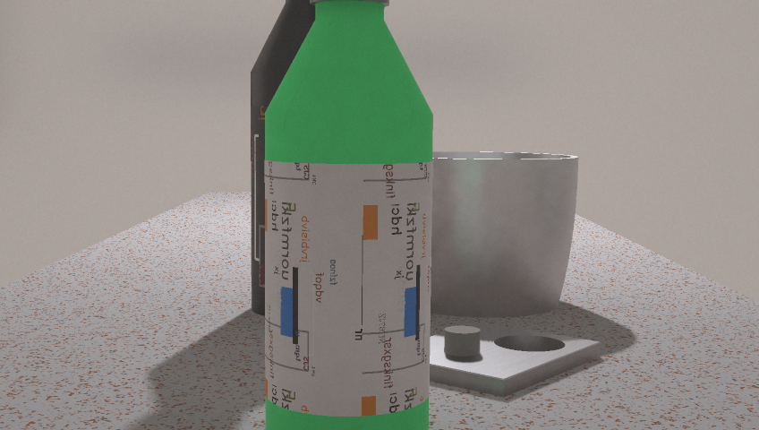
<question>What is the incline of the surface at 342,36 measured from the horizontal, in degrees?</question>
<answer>61°</answer>
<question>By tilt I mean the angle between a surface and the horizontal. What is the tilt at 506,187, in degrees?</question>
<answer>88°</answer>
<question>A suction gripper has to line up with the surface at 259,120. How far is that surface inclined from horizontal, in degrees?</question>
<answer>90°</answer>
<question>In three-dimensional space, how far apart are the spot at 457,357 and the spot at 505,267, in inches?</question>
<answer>5.4 inches</answer>
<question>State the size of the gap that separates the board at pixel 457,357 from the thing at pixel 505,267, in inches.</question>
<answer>1.9 inches</answer>
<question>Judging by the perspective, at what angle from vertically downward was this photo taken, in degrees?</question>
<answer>84°</answer>
